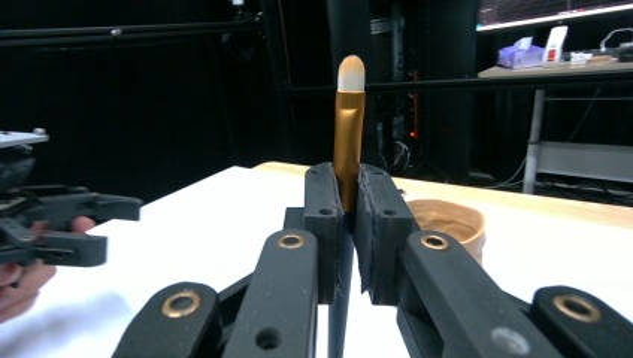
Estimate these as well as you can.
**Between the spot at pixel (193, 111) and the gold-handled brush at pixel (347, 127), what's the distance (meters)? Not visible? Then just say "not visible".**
1.39 meters.

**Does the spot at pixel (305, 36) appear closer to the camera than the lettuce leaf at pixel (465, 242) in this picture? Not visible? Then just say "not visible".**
not visible

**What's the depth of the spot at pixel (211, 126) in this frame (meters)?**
1.43 meters.

